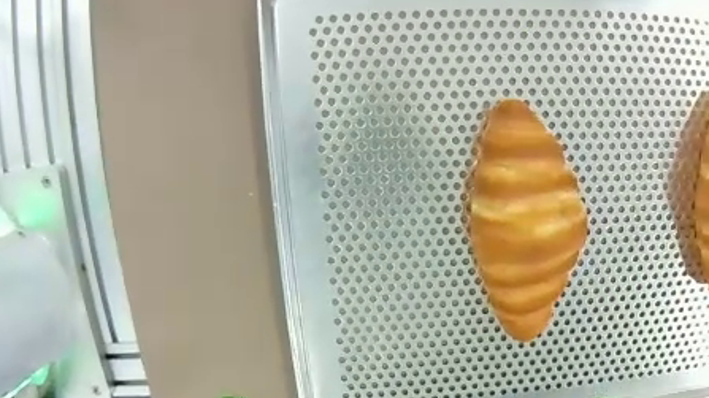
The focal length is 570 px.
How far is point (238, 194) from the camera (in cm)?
34.1
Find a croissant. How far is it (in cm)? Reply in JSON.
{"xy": [528, 213], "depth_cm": 31.1}
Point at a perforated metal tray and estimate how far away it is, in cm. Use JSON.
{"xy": [387, 62], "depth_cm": 32.7}
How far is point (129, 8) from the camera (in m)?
0.302
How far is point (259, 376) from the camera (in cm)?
37.7
